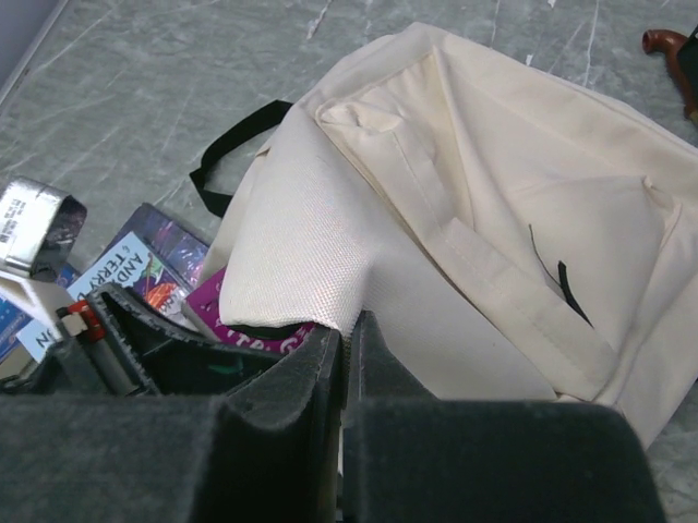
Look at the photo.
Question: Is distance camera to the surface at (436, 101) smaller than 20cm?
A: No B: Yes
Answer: A

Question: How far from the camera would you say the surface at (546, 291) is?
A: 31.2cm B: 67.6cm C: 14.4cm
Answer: A

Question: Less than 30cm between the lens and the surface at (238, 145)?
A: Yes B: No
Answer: B

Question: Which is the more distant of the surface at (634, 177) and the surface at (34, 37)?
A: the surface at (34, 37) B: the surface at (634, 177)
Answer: A

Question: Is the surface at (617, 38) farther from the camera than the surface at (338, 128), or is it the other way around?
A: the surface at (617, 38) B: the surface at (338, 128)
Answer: A

